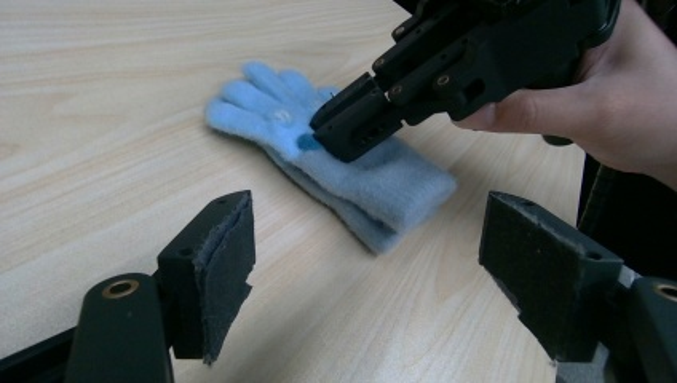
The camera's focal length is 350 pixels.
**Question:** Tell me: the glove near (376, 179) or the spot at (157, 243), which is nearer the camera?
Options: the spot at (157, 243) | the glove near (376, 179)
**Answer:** the spot at (157, 243)

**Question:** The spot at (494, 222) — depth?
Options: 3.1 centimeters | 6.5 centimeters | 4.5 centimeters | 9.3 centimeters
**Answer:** 9.3 centimeters

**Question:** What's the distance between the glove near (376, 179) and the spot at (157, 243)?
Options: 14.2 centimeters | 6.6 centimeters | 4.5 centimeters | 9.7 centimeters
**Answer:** 9.7 centimeters

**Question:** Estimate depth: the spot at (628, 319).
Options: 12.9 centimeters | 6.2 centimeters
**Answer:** 6.2 centimeters

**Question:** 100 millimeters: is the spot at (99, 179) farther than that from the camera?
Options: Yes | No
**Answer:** Yes

